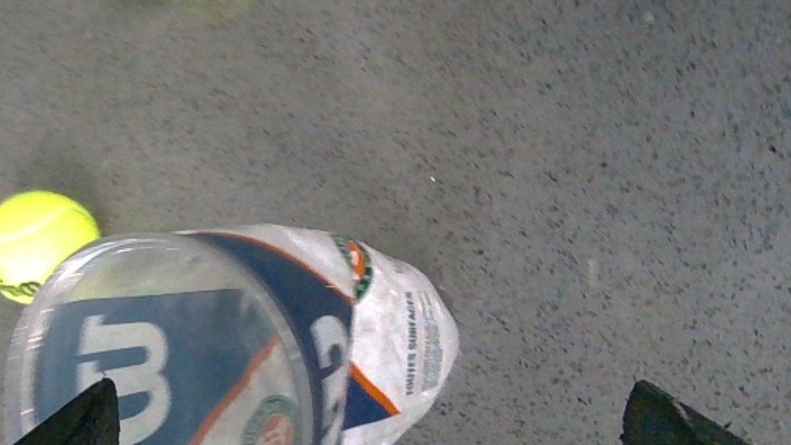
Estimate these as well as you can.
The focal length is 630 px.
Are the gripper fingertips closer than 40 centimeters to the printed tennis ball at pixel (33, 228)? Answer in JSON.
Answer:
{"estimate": true}
